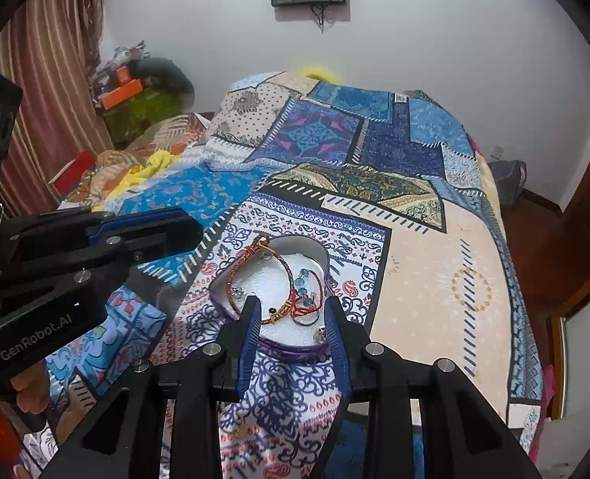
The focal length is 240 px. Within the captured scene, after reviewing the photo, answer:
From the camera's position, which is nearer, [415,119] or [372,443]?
[372,443]

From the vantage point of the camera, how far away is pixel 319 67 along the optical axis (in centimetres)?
111.2

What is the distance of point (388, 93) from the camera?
2.049 feet

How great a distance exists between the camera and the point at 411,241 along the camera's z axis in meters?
0.24

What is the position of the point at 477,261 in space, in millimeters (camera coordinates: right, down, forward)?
(214, 25, 222)

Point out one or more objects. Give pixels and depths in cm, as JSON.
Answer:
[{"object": "heart-shaped tin", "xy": [324, 259], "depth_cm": 19.5}]

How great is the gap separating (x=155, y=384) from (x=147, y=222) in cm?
7.3

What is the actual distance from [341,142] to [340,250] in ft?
1.05

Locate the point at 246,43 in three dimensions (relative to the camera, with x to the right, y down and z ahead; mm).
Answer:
(-281, -1186, 1069)

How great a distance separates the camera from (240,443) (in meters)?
0.12

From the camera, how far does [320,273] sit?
19.8cm

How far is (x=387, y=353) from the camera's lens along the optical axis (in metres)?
0.07

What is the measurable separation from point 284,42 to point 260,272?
1427 millimetres

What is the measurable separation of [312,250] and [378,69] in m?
1.32

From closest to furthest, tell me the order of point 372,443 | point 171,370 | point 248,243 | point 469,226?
point 372,443 → point 171,370 → point 248,243 → point 469,226

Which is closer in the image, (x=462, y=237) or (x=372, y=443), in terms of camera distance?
(x=372, y=443)

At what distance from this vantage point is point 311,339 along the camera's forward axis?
0.499ft

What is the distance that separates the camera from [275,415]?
0.429 feet
